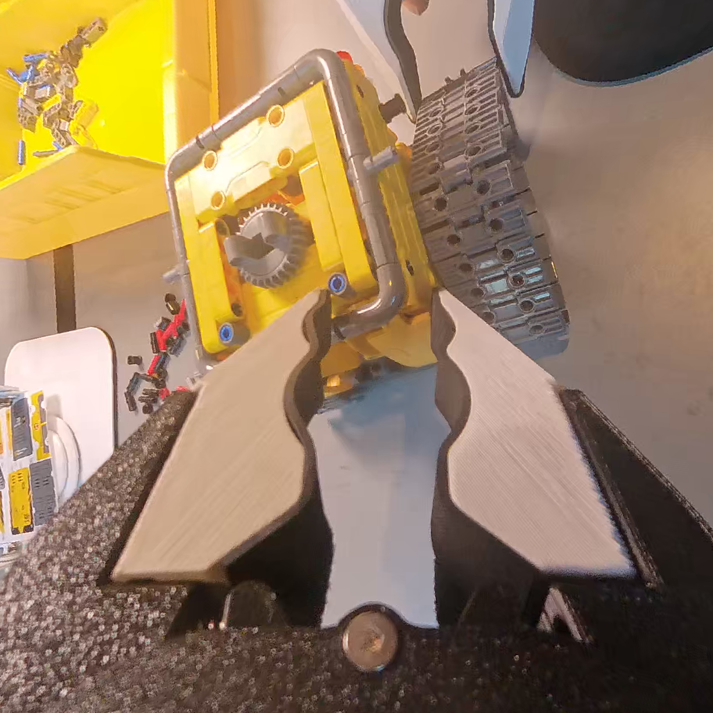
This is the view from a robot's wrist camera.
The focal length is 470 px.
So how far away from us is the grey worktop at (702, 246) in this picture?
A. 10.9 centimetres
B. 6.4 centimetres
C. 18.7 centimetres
C

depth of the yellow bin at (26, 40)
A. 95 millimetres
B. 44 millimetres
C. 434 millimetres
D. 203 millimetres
C

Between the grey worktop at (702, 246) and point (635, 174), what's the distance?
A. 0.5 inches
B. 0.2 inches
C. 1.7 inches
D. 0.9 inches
C

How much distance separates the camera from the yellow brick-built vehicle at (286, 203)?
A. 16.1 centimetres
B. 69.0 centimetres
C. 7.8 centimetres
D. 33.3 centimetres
A

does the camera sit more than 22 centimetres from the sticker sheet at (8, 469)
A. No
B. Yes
B

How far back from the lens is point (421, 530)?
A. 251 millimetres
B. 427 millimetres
A

